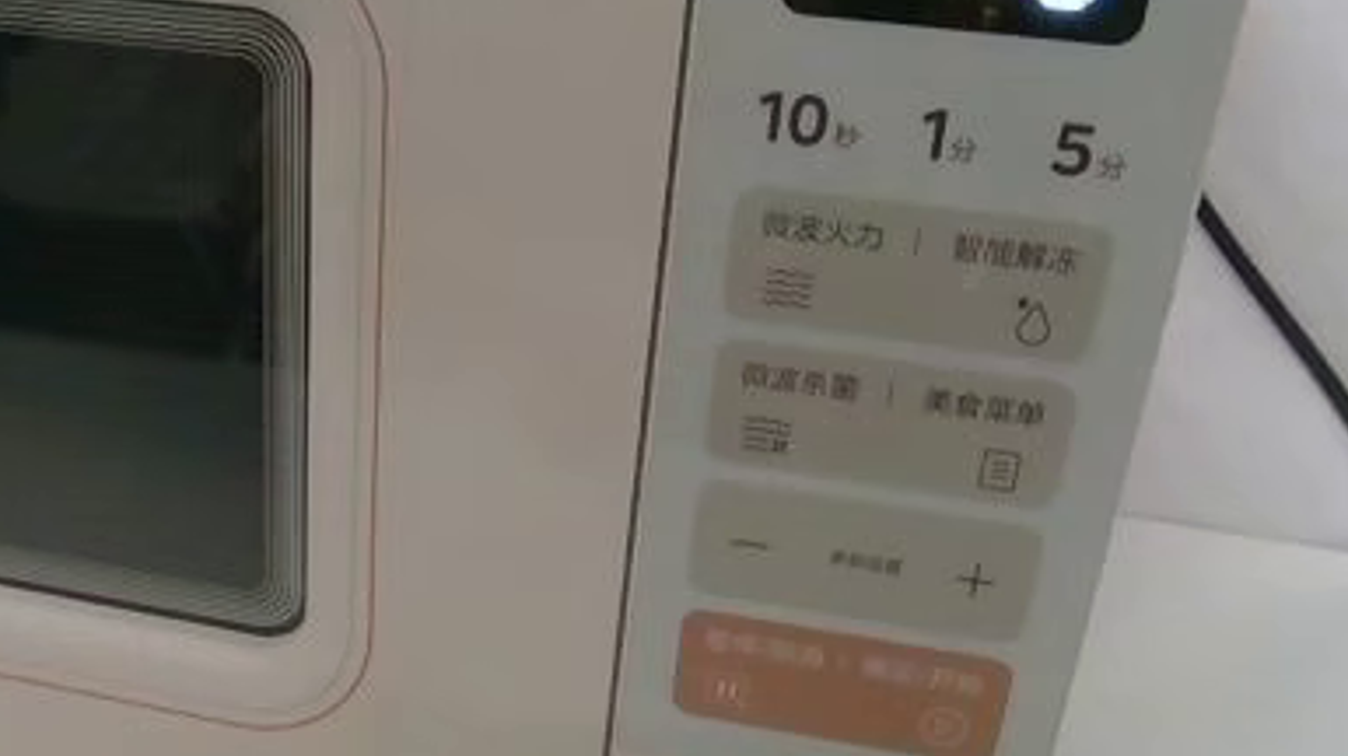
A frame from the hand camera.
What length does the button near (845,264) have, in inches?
2.3 in
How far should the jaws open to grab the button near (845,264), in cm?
2.1 cm
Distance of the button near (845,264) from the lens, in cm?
22.1 cm
